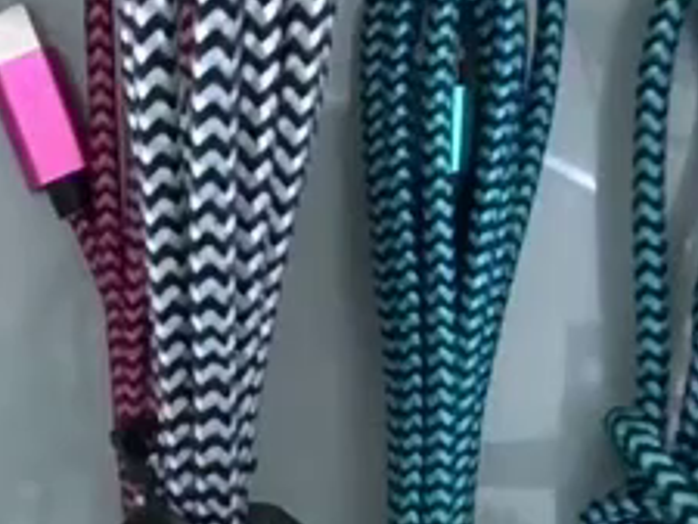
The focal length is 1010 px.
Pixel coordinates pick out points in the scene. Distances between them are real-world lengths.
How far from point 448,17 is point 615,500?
64mm

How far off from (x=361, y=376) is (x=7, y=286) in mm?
51

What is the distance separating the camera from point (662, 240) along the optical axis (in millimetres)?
138

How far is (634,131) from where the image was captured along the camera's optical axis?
140 mm

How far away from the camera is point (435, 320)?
0.127 meters

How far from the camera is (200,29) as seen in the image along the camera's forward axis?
8.0cm

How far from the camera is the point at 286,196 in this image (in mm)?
86

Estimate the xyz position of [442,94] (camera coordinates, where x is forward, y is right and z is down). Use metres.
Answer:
(0.127, 0.010, -0.019)

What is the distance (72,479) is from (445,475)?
0.052 m

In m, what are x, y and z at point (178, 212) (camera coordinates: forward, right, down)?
(0.085, -0.014, -0.004)

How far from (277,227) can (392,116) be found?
44 millimetres

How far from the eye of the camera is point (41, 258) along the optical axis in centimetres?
13.9

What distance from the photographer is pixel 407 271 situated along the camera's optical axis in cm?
12.7

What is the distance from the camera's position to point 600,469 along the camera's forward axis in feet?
0.469

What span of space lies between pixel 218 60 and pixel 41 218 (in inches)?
2.69

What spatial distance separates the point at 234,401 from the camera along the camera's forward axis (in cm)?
8.8

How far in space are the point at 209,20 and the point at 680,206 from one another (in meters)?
0.080

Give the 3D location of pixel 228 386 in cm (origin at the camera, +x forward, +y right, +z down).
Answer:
(8.7, -1.1, 1.1)
